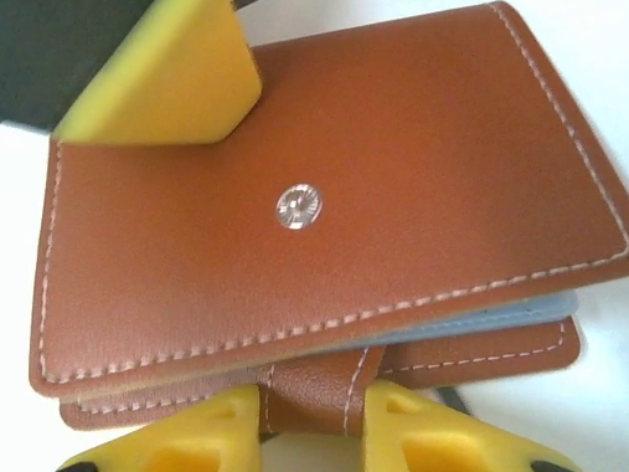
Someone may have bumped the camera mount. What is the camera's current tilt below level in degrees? 71 degrees.
